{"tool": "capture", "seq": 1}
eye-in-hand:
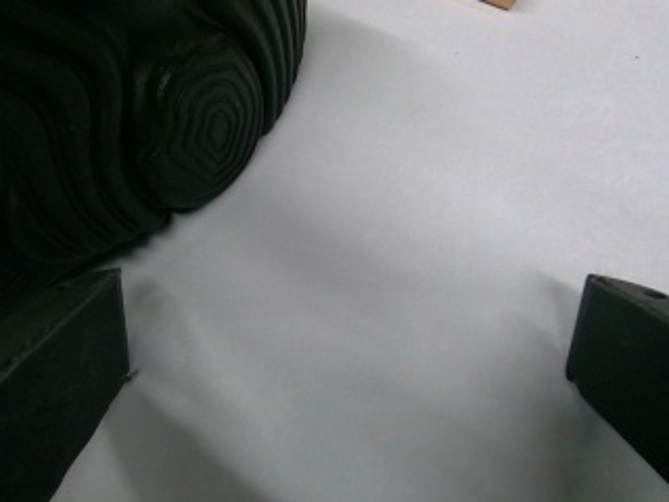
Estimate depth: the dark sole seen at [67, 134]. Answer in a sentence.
Its depth is about 6.7 centimeters.
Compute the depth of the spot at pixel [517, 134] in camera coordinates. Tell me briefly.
13.0 centimeters.
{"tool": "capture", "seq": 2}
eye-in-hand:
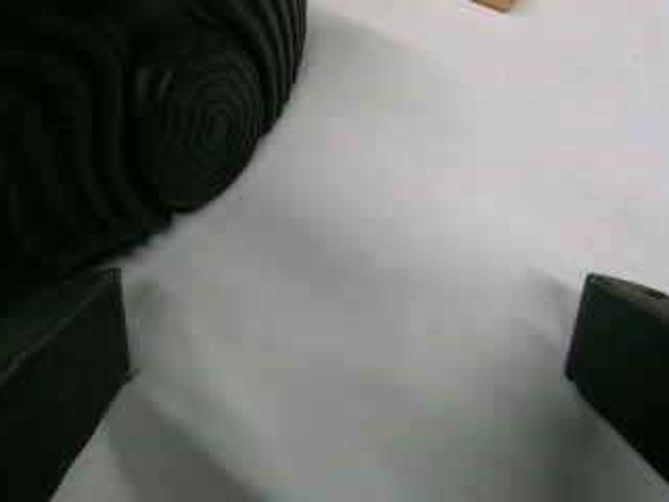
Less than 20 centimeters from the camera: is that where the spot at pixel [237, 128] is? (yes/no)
Yes
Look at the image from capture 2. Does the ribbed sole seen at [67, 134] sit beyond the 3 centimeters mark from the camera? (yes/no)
Yes
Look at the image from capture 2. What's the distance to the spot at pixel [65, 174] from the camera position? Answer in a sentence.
It's about 7.1 centimeters away.
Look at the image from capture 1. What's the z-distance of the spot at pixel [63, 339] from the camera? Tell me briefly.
Looks like 6.0 centimeters.
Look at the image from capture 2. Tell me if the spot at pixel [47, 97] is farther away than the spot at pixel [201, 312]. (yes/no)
No
